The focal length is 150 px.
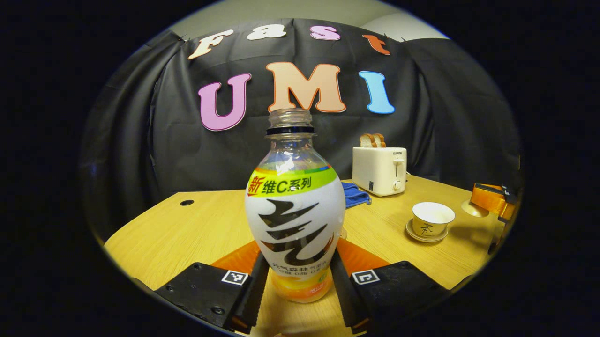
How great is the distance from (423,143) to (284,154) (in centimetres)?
92.2

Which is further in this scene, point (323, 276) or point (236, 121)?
point (236, 121)

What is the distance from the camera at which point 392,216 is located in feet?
0.93

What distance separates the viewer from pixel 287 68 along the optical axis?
520 mm

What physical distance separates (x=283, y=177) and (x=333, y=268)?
0.283 ft

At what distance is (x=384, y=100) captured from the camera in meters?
0.62

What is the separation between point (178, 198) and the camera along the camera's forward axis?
1.483ft

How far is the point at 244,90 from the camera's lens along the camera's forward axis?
52.5 cm

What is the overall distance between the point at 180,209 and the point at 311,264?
0.47 meters

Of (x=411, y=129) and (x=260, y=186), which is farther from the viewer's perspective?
(x=411, y=129)

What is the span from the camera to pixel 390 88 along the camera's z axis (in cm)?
61.6

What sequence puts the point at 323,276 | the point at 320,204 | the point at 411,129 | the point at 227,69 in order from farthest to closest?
the point at 411,129 → the point at 227,69 → the point at 323,276 → the point at 320,204

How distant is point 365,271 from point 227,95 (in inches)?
28.98

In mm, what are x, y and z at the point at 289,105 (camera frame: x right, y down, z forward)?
(-43, -308, 556)

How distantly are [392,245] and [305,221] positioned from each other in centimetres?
21.5

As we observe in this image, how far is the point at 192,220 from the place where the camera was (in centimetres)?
29.6

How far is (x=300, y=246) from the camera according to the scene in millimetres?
75

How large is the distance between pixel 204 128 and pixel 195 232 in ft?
1.66

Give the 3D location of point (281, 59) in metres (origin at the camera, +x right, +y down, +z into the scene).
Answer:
(-0.087, -0.598, 0.510)

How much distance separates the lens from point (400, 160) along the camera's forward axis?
353 mm

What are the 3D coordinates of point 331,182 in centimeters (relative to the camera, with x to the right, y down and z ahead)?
(1.7, 0.7, 8.1)

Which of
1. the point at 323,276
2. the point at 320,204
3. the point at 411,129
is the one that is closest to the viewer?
the point at 320,204

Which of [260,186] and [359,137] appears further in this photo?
[359,137]
